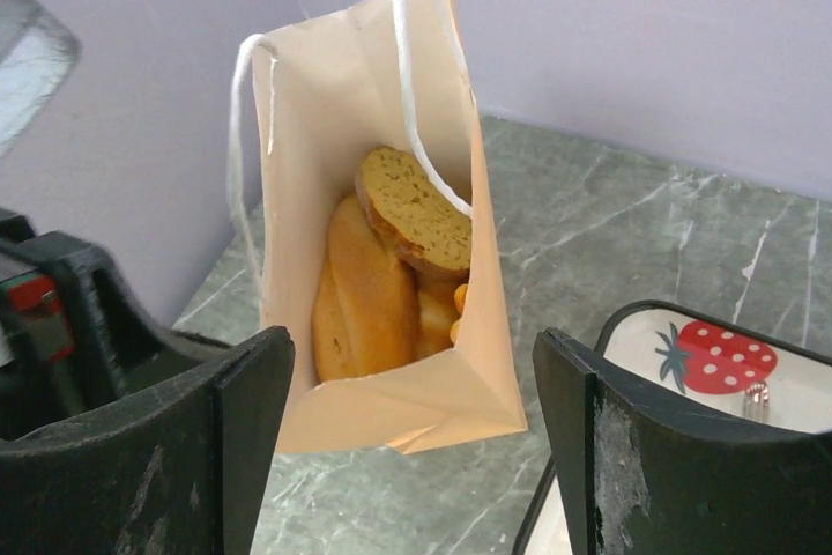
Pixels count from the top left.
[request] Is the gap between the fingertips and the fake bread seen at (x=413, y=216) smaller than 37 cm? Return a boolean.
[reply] true
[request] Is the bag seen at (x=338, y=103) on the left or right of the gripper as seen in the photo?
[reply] Left, as far as I can tell.
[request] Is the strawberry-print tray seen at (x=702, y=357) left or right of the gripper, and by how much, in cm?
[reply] Probably 22.7 cm to the right.
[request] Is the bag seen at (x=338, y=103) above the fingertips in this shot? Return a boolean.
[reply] True.
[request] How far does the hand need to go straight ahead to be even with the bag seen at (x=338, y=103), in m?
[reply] 0.226 m forward.
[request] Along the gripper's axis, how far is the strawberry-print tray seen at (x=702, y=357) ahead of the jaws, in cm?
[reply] Looks like 13.0 cm.
